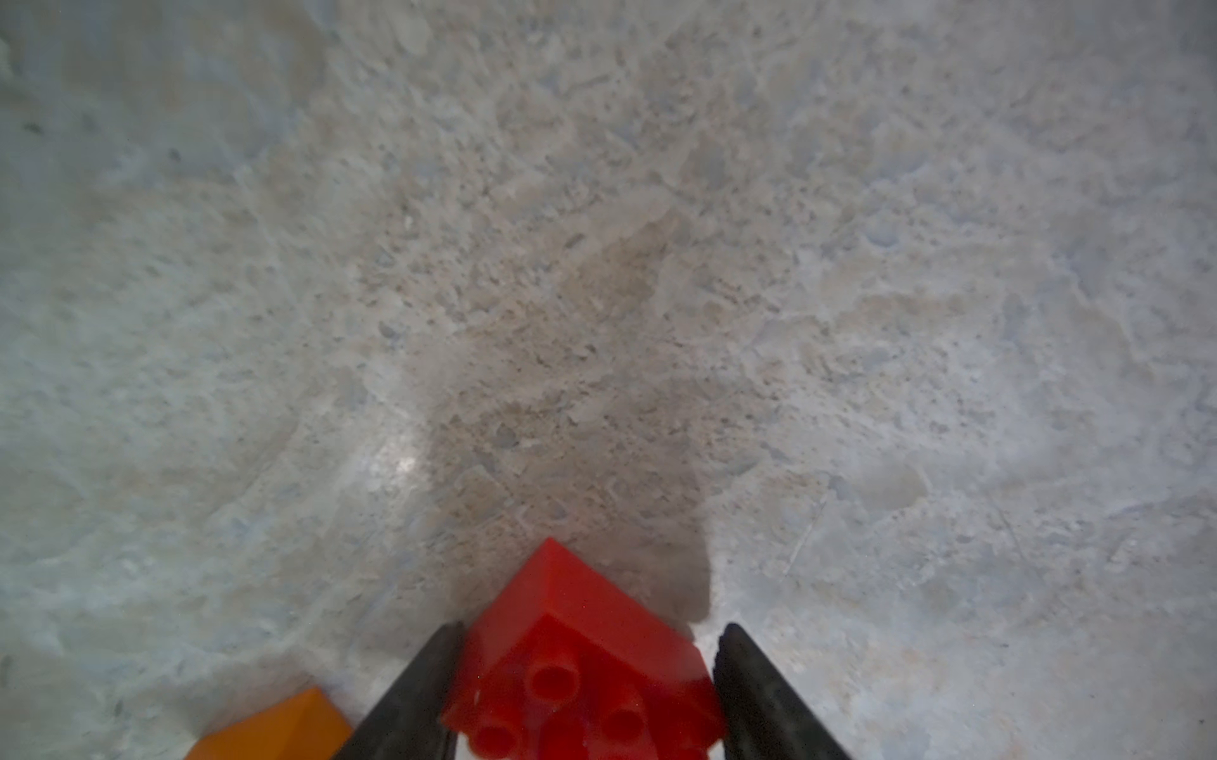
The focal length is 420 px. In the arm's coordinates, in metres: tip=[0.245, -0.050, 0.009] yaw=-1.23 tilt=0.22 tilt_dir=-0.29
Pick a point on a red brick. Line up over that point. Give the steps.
Red brick: at (566, 613)
Where the gripper would land: (591, 638)
Gap right in the picture: about -0.007 m
Gap up in the picture: about 0.024 m
Picture right, in the arm's axes = (cos(yaw), sin(yaw)) = (cos(-1.23), sin(-1.23)) = (0.334, -0.942)
Picture up, in the arm's axes = (-sin(yaw), cos(yaw)) = (0.942, 0.334)
Move = gap right * picture right + gap up * picture up = -0.007 * (0.334, -0.942) + 0.024 * (0.942, 0.334) = (0.020, 0.015) m
New position = tip + move = (0.245, -0.050) + (0.020, 0.015) = (0.265, -0.035) m
Distance to move = sqrt(0.020^2 + 0.015^2) = 0.025 m
Lined up already (within 0.02 m)? 0.025 >= 0.02, so no
